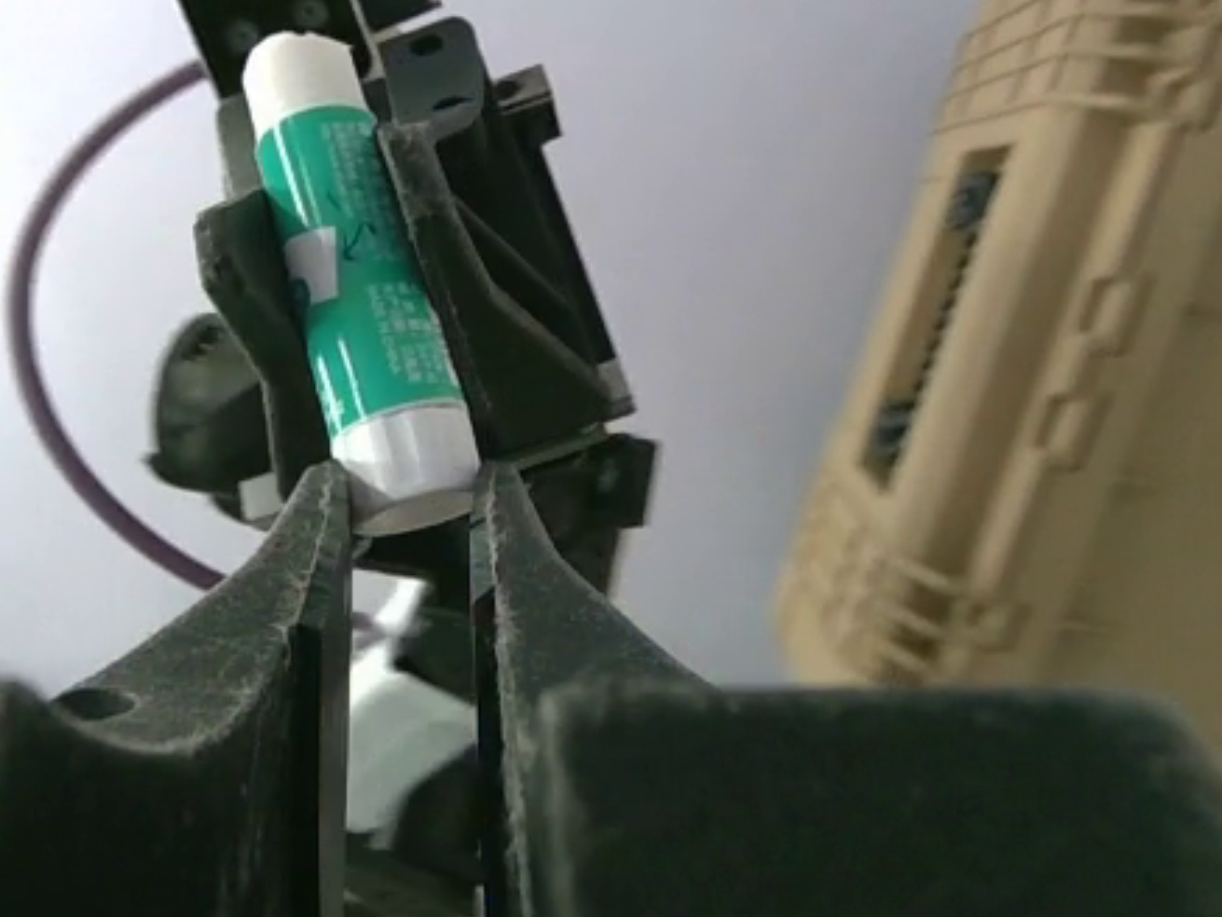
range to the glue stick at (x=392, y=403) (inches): 5.6
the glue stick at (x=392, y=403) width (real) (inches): 0.7
